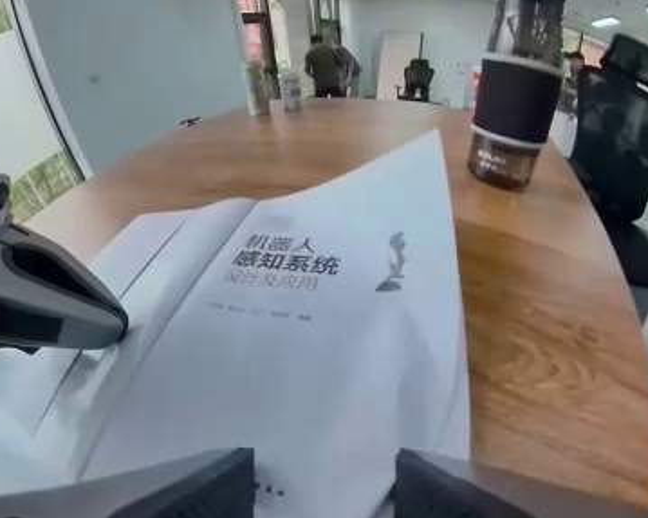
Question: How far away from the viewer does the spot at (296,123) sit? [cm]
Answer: 60.3 centimetres

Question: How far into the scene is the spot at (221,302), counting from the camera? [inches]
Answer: 6.7 inches

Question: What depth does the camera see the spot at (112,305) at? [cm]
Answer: 15.1 centimetres

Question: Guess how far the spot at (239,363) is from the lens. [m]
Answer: 0.134 metres

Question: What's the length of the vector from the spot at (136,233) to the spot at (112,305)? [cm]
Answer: 15.5 centimetres

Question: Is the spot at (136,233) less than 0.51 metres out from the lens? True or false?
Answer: true

